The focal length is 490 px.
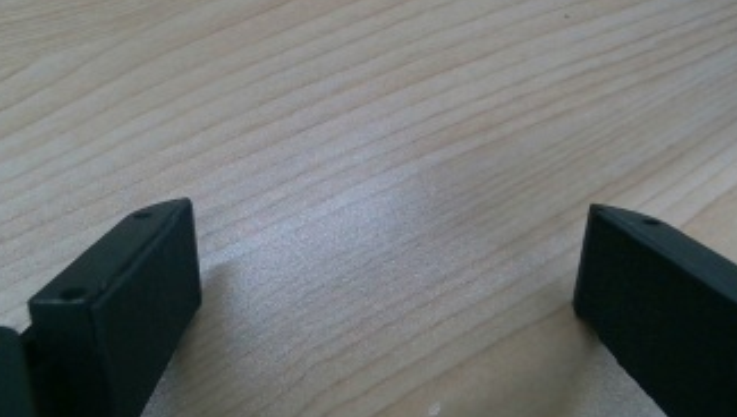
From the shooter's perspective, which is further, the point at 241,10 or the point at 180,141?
the point at 241,10

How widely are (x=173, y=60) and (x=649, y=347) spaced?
13.0 centimetres

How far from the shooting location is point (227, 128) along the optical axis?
0.416 ft

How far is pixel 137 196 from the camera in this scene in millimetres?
117

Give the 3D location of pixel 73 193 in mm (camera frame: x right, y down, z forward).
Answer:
(-72, -4, 116)

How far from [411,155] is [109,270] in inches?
3.08

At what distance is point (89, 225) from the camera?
113 millimetres

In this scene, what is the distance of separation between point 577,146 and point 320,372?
0.278 ft

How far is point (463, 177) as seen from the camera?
0.123m

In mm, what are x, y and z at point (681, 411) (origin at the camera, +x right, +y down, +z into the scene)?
(44, 28, 71)

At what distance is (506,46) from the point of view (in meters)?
0.142

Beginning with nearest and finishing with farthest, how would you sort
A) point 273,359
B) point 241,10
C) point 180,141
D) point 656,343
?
point 656,343 < point 273,359 < point 180,141 < point 241,10

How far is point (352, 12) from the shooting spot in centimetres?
14.6

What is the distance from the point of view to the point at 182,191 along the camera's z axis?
0.118 m

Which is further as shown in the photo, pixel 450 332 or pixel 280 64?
pixel 280 64

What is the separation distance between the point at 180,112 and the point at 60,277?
0.073 meters

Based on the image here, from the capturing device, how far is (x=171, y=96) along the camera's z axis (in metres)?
0.130

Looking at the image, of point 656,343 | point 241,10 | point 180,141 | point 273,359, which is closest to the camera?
point 656,343

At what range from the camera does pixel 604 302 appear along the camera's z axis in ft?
0.283

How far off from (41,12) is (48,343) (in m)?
0.125

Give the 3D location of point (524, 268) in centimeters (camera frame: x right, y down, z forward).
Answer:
(3.5, 1.4, 11.4)

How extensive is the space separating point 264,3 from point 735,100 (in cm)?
13.5

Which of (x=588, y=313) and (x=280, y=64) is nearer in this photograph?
(x=588, y=313)
